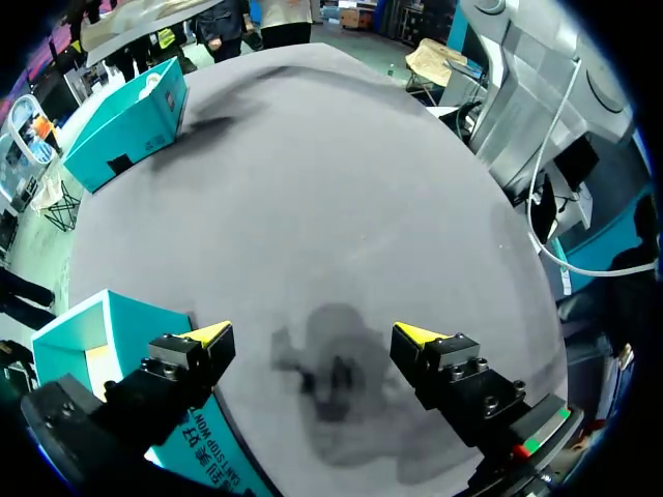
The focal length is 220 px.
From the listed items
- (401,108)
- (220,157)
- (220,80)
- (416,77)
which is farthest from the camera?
(416,77)

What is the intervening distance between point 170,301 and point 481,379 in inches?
12.93

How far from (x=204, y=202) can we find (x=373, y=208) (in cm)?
25.9

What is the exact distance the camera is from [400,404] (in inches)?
8.02

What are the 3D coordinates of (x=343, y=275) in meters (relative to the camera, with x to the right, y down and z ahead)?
(0.024, 0.034, 0.266)

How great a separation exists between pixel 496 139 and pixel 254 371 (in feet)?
2.93

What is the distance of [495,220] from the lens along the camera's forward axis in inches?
12.42

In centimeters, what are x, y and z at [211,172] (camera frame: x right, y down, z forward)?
(-19.4, -13.1, 32.9)

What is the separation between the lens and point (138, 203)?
304 mm

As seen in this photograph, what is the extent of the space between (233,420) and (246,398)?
0.04 meters

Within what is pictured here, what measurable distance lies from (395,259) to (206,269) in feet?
0.82

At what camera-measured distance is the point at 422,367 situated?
0.240ft

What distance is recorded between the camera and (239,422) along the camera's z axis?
18.8 cm

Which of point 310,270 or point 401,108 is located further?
point 401,108

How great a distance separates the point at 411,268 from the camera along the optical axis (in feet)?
0.90

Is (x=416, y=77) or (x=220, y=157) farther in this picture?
(x=416, y=77)

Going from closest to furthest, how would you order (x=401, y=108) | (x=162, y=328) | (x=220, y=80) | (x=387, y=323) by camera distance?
(x=162, y=328) < (x=387, y=323) < (x=401, y=108) < (x=220, y=80)

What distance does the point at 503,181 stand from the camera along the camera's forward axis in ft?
1.92

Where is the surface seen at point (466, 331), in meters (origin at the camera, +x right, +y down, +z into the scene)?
(0.197, 0.115, 0.239)

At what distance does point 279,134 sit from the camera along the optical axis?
1.210 feet

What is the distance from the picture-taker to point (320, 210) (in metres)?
0.30

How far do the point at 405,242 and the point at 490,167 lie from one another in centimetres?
64.2

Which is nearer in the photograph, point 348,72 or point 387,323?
point 387,323
